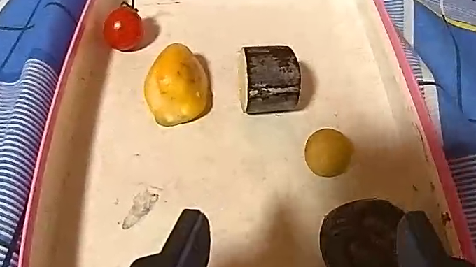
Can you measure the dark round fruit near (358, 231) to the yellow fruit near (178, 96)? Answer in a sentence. The distance is about 11.0 centimeters.
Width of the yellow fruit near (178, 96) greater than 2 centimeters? Yep
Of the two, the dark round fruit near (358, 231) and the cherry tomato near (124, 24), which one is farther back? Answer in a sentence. I'd go with the cherry tomato.
